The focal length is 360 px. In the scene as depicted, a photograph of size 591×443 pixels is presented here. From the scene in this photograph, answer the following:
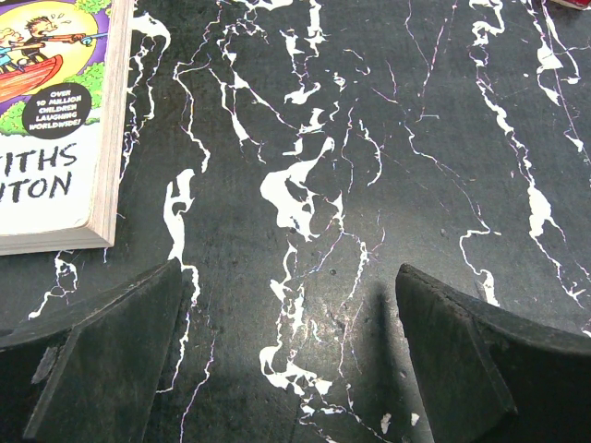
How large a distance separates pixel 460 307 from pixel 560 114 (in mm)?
177

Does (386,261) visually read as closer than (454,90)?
Yes

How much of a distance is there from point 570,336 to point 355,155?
129mm

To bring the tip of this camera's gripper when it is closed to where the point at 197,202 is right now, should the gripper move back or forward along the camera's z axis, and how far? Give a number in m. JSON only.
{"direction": "forward", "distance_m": 0.024}

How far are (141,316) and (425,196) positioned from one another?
0.139 m

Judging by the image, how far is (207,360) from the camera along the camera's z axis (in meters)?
0.147

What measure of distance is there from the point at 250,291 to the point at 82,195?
0.080 metres

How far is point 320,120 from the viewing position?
7.66 inches

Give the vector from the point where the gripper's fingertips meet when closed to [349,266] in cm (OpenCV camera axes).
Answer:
(2.9, 0.0, 1.5)

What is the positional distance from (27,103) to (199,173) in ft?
0.271

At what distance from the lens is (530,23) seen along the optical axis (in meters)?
0.232

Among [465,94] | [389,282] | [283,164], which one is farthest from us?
[465,94]

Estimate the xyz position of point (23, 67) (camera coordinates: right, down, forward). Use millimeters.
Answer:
(-127, -75, 171)

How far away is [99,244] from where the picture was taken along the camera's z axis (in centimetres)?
15.8

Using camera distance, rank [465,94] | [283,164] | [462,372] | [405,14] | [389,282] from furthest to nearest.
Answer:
[405,14], [465,94], [283,164], [389,282], [462,372]

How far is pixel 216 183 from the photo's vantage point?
0.582 ft

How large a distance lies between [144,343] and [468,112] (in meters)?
0.199

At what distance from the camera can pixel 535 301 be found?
16.2 centimetres

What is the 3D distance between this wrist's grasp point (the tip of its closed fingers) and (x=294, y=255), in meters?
0.017

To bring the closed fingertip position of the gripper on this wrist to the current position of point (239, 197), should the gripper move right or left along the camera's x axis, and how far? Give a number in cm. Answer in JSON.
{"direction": "left", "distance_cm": 2.2}

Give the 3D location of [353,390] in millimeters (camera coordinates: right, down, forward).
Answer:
(26, 67, 145)

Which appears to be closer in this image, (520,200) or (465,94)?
(520,200)

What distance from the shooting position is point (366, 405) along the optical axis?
0.468ft

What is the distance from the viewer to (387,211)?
17.6 cm

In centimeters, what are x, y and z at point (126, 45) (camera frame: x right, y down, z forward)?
(-9.0, -9.9, 19.9)

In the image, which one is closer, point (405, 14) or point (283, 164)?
point (283, 164)

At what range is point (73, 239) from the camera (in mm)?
150
